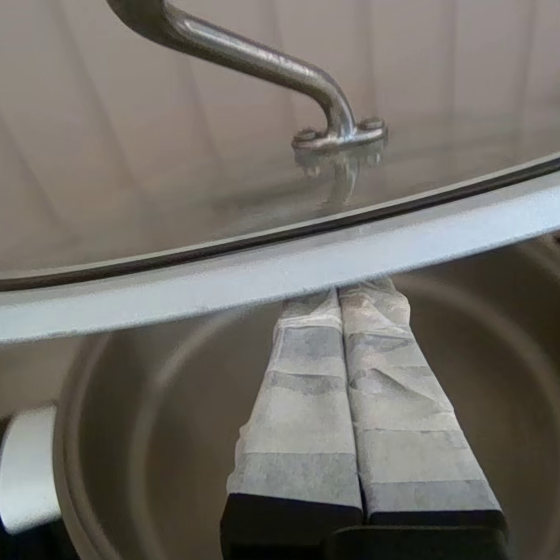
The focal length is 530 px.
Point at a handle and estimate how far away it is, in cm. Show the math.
Location: (25, 485)
Edge pixels: (24, 411), (29, 528)
Span in pixels = √((29 - 24)² + (528 - 411)²) = 117 px
Actual span ≈ 7.2 cm
Distance = focal length × actual span / span in pixels = 530 × 7.2 / 117 = 32.6 cm
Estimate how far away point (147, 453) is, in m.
0.337
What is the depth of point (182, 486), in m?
0.342
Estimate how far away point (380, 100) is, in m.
0.444
